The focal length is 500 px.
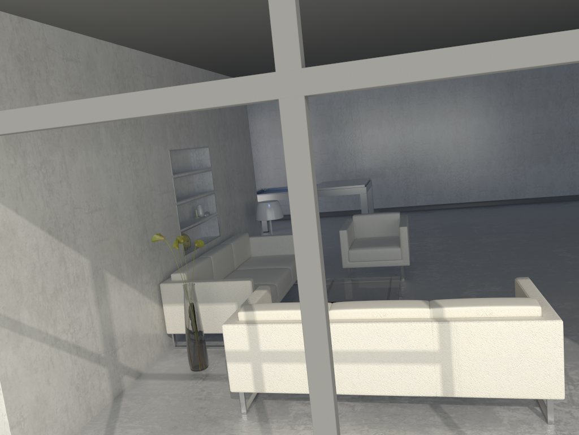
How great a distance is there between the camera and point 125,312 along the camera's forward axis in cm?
370

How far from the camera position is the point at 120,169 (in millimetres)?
3755

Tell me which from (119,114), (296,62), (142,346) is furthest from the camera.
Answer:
(142,346)

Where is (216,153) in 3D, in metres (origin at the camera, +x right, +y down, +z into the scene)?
(-0.82, -0.71, 5.63)

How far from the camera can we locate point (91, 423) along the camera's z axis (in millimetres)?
3204

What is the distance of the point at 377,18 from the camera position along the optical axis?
12.7 feet

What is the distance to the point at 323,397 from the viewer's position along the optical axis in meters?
1.02

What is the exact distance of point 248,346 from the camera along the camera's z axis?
3015 mm

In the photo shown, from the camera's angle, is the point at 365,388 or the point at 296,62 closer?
the point at 296,62

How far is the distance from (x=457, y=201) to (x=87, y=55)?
792cm

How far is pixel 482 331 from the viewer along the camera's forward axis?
8.78 feet

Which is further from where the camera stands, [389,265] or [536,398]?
[389,265]

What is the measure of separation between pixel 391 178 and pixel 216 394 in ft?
24.1

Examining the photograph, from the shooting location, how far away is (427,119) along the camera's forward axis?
381 inches

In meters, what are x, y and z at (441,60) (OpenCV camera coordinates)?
(0.26, -0.27, 0.86)

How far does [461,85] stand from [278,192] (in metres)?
4.05

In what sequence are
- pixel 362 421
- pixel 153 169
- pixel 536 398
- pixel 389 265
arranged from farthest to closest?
1. pixel 389 265
2. pixel 153 169
3. pixel 362 421
4. pixel 536 398

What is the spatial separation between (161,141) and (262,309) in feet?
6.78

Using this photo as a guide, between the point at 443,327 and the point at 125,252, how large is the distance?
233 centimetres

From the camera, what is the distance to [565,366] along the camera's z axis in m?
3.29

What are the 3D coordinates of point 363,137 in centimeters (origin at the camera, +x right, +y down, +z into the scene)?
(149, -160, 1002)

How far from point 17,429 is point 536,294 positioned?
3010mm

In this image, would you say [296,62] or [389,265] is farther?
[389,265]
